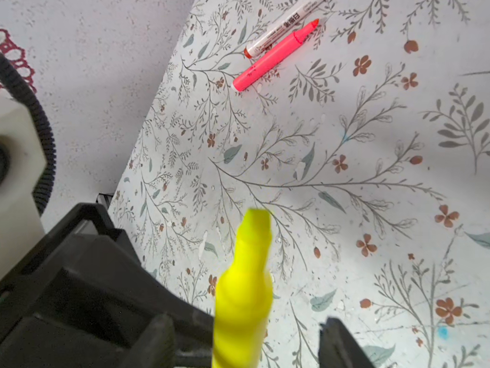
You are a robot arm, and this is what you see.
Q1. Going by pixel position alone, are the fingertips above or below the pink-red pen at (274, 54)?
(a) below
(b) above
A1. a

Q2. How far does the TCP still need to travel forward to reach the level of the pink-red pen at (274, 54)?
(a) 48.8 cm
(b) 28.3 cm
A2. b

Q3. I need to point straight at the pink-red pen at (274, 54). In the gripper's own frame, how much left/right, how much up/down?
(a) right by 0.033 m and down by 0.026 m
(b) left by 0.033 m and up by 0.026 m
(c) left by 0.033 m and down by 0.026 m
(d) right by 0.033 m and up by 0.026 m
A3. d

